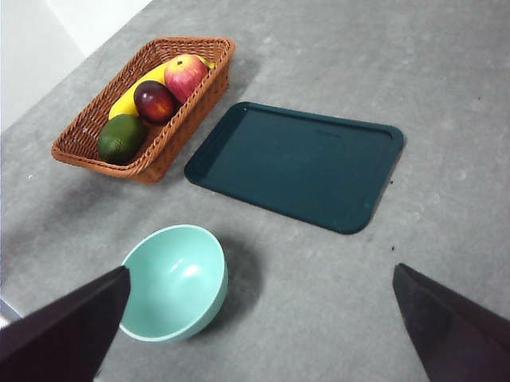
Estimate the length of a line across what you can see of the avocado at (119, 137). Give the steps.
Physical size ≈ 5.7 cm
Opposite edges: (103, 127), (137, 149)
Size in the image = √((137 - 103)² + (149 - 127)²) = 40 px
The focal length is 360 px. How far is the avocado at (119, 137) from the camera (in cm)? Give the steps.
Depth = focal length · physical size / size in the image = 360 · 5.7 / 40 = 51.3 cm
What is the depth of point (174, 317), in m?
0.373
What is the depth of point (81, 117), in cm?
56.8
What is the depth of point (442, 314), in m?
0.093
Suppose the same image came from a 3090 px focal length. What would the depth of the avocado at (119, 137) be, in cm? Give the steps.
Depth = focal length · physical size / size in the image = 3090 · 5.7 / 40 = 440.3 cm
